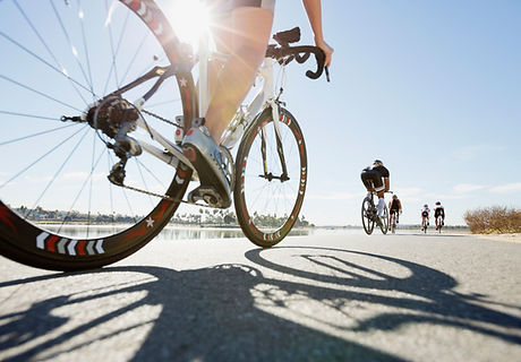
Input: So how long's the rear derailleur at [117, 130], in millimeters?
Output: Lengthwise, the rear derailleur at [117, 130] comes in at around 170 millimeters.
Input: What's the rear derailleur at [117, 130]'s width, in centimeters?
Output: The physical width of the rear derailleur at [117, 130] comes out to 8.2 centimeters.
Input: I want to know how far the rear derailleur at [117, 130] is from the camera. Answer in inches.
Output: The rear derailleur at [117, 130] appears at a camera distance of 27.5 inches.
